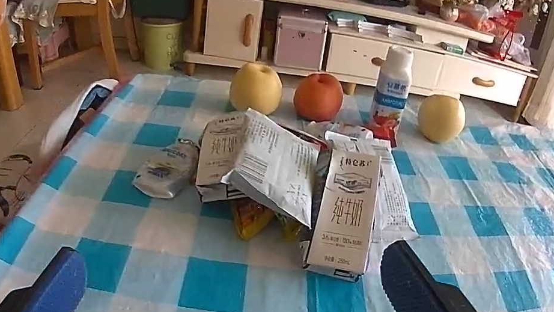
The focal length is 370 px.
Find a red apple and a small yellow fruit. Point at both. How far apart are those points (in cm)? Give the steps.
Red apple: pixel (319, 95), depth ≈ 53.4 cm
Small yellow fruit: pixel (440, 112), depth ≈ 50.9 cm
Gap in the image plane ≈ 19.5 cm
Depth gap = 53.4 − 50.9 = 2.5 cm
Straight-line distance = √(gap in the image plane² + depth gap²) = √(19.5² + 2.5²) = 19.7 cm
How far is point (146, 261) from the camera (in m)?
0.326
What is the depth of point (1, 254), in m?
0.300
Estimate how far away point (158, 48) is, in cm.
172.4
